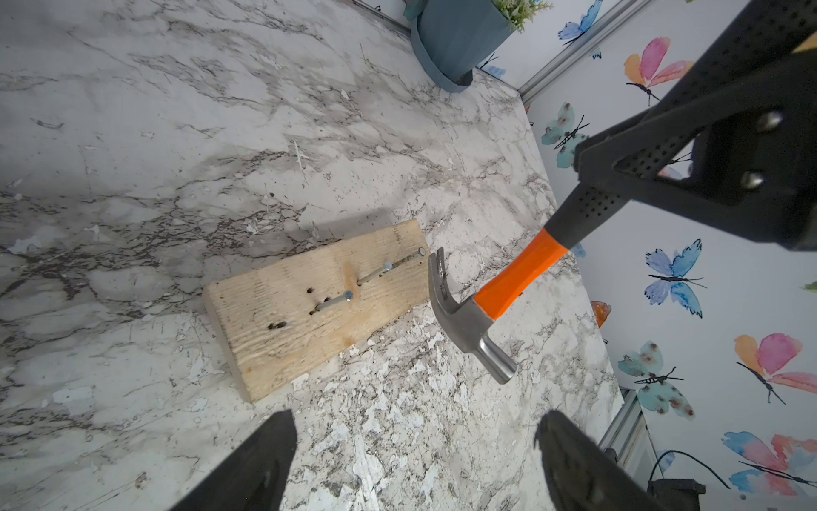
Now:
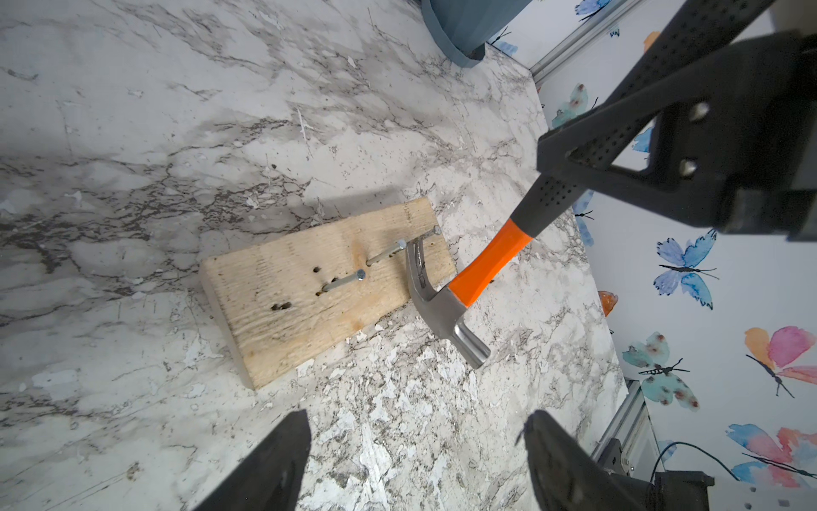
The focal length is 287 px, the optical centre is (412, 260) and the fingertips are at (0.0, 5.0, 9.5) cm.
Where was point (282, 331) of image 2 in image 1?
[278, 348]
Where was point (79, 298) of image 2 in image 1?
[95, 321]
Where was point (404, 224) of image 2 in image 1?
[393, 245]
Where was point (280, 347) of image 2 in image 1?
[276, 363]
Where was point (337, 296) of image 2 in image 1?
[329, 315]
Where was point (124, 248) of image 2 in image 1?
[135, 274]
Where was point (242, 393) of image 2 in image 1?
[241, 407]
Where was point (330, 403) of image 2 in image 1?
[324, 415]
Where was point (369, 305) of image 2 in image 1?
[360, 322]
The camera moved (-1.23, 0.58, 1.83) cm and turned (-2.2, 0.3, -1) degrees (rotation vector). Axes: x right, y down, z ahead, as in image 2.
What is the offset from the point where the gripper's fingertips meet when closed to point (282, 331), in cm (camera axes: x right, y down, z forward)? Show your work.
Same point in image 1: (278, 348)
Lens distortion: small
Corrected for the turn = (278, 348) rotated by (2.2, -0.3, 1) degrees = (276, 334)
Parallax in x = 276 - 282 = -6 px, too small to triangulate
Estimated depth ≈ 18.5 cm
Right of the camera ≈ -8.4 cm
Down from the camera ≈ 4.3 cm
Offset = (right, down, depth) - fingertips = (-8.4, 4.3, 18.5) - (0.0, 5.0, 9.5) = (-8.4, -0.7, 9.0) cm
Between the fingers? no
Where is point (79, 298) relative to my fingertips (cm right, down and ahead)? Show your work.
Same point in image 1: (95, 321)
Lens distortion: small
Corrected for the turn = (95, 321) rotated by (2.2, -0.3, 1) degrees = (93, 304)
Parallax in x = 93 - 79 = 14 px
Pixels from centre = 93 - 412 = -319 px
Depth = (focal length × move right - pixels from centre × move ahead) / parallax = (287 × (-1.23) - (-319) × 1.83) / 14 = (-353.01 - (-583.77)) / 14 = 230.76 / 14 = 16.5 cm
Right of the camera ≈ -19.2 cm
Down from the camera ≈ 2.0 cm
Offset = (right, down, depth) - fingertips = (-19.2, 2.0, 16.5) - (0.0, 5.0, 9.5) = (-19.2, -3.0, 7.0) cm
Between the fingers? no
